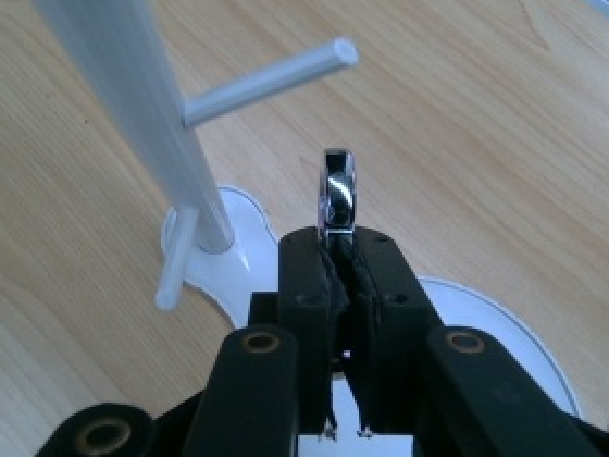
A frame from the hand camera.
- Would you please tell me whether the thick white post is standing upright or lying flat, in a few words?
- Standing upright
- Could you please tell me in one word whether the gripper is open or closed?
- Closed
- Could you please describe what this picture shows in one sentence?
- A black gripper holds a small shiny metal object, with a white stand that has a post and side pegs on a light wood-grain surface.
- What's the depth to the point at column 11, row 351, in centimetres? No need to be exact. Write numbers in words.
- twenty-five centimetres
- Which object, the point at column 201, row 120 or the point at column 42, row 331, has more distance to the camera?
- the point at column 42, row 331
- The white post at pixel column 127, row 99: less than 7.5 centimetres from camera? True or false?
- false
